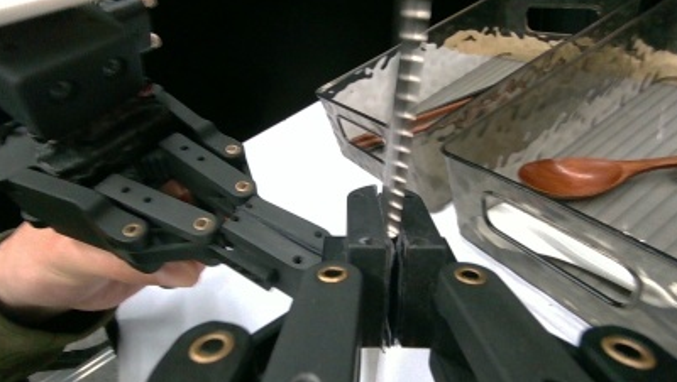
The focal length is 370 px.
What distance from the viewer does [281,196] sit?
14.80 inches

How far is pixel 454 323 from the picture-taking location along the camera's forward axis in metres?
0.064

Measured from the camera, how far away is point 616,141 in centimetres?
28.4

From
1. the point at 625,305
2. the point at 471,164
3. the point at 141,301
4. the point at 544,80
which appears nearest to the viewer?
the point at 625,305

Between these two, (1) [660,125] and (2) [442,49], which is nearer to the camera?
(1) [660,125]

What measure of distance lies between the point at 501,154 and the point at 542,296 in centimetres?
10.2

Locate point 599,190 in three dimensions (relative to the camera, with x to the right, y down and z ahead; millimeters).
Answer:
(173, -1, 239)

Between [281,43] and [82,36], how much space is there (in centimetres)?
66.7

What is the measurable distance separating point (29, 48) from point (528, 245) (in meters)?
0.254

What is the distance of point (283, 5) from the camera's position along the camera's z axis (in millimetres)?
726

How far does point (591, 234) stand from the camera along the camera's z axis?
15.3 centimetres

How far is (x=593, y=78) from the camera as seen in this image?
0.274 meters

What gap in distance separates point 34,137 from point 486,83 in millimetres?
406

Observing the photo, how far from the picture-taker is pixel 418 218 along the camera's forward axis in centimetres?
8.8

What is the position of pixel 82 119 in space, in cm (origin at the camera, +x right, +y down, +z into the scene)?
(-10.4, -2.9, 14.9)

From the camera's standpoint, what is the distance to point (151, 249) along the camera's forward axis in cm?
13.0

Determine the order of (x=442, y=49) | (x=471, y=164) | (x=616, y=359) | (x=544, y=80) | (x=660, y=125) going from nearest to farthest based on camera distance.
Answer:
(x=616, y=359), (x=471, y=164), (x=544, y=80), (x=660, y=125), (x=442, y=49)

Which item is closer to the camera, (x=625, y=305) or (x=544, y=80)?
(x=625, y=305)

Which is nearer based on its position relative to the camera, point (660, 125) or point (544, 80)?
point (544, 80)

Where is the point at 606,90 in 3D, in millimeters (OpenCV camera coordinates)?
(215, -81, 290)

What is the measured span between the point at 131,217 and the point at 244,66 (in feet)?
2.177

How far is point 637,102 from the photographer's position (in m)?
0.309

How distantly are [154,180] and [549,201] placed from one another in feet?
0.584
